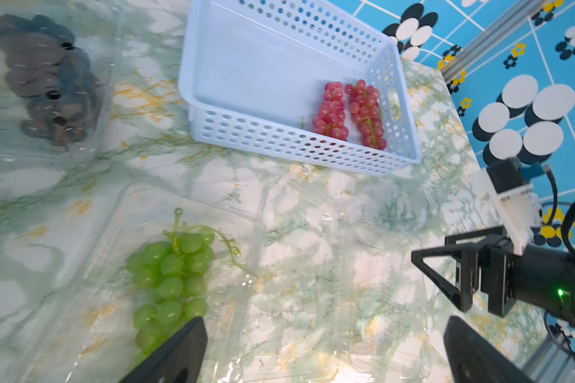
Prompt: offset fingertips→the light-blue perforated basket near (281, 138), gripper frame, all three axes
Response: Left: 1.9 inches, then up: 0.3 inches, then forward: 9.2 inches

